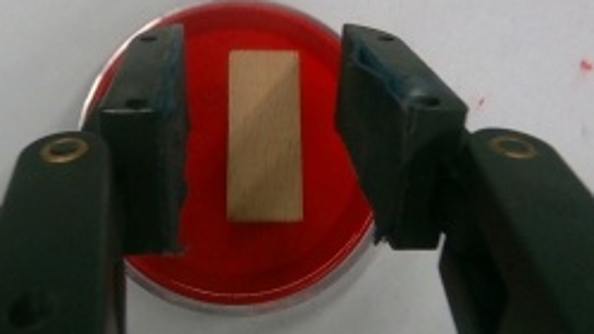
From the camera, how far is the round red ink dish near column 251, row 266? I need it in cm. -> The camera is 12.2 centimeters from the round red ink dish near column 251, row 266.
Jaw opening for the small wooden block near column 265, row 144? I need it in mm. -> Close to 14 millimeters.
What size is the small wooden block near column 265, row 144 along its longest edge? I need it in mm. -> Approximately 33 millimeters.
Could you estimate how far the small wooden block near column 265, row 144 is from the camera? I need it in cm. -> Close to 9.9 centimeters.
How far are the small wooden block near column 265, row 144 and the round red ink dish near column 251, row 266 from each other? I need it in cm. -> They're about 3.8 centimeters apart.
